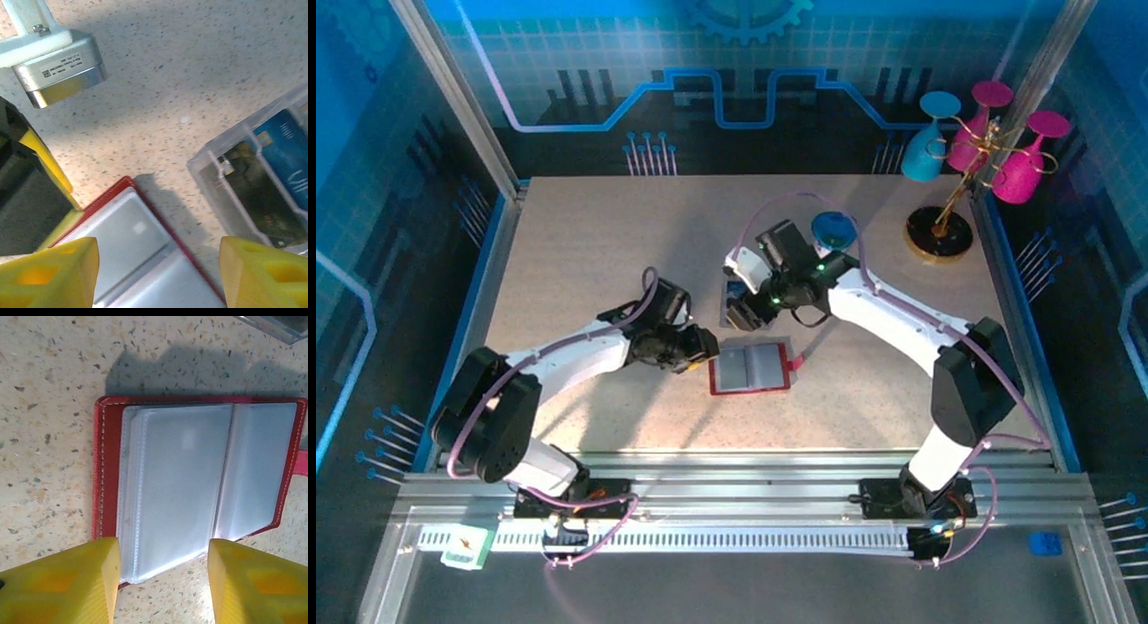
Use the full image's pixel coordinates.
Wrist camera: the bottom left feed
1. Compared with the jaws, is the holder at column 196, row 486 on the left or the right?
I'd say right.
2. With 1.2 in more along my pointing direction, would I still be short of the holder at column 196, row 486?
yes
